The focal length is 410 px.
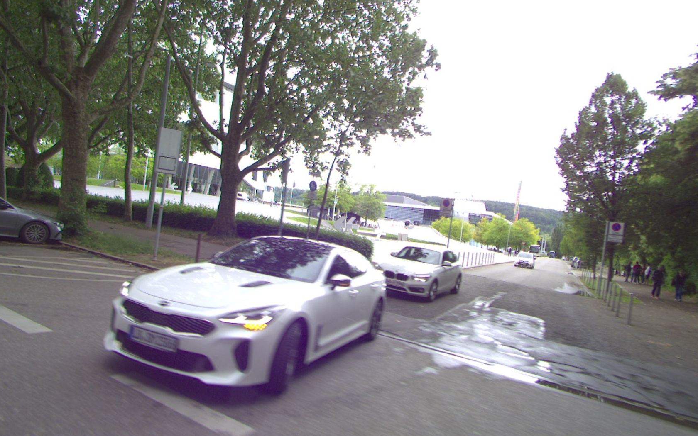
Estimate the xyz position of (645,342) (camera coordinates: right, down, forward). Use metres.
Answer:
(6.73, 2.74, 9.31)

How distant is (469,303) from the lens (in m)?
12.0

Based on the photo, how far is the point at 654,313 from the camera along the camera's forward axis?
586 inches

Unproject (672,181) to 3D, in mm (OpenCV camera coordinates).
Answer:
(18005, -1953, 23115)

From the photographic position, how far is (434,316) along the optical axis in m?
9.25

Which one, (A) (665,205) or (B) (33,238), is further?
(A) (665,205)

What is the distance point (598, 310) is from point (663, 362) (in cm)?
690

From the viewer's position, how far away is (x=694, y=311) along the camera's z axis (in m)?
17.0

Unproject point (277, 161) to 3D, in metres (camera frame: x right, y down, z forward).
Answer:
(-3.79, -2.83, 21.67)

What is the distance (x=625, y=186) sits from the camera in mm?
21914

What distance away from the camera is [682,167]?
20074 millimetres

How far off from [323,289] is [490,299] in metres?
10.1

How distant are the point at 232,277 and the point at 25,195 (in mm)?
38374

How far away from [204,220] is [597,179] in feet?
67.9

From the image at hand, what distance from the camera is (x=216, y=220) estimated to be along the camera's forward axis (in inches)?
792

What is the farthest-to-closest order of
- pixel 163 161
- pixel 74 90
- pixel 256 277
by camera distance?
pixel 74 90 → pixel 163 161 → pixel 256 277

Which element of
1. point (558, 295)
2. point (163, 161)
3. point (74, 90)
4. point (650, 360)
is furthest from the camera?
point (558, 295)

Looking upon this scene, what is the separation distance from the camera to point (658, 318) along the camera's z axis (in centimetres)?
1359

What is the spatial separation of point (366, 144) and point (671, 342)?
12.2 metres

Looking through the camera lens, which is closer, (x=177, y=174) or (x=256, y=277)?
(x=256, y=277)

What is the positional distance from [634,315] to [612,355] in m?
7.56

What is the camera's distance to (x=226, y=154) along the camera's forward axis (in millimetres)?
20132
